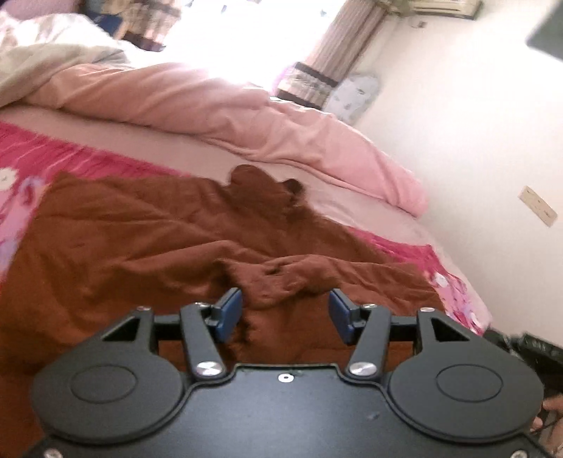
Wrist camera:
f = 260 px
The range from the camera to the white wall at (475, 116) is 50.4 in.
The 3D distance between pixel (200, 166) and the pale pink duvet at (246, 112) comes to 9.1 in.
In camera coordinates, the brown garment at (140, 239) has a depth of 8.7 in.
